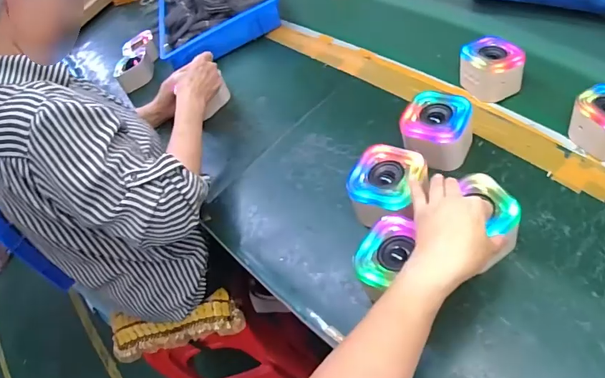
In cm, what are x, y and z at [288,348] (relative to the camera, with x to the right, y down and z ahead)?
(-5.3, 39.7, 107.7)

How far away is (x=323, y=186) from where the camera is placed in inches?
25.34

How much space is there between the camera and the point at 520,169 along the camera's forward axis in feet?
1.823

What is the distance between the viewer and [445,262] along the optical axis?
0.375 metres

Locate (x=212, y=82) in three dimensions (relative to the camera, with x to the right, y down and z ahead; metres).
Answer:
(-0.166, -0.182, 0.753)

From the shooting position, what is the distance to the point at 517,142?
1.918 ft

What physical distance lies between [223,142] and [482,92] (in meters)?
0.453

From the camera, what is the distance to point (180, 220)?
24.39 inches

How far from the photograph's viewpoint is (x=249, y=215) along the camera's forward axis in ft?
2.160

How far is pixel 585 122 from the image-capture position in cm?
51.7

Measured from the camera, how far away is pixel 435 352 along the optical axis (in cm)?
45.5

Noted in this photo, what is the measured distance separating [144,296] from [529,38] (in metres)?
0.864

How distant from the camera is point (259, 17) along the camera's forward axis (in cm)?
93.4

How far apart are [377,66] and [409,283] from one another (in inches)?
19.90

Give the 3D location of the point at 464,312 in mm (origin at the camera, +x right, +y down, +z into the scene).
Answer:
(184, 144, 473)

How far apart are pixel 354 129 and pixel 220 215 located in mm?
251
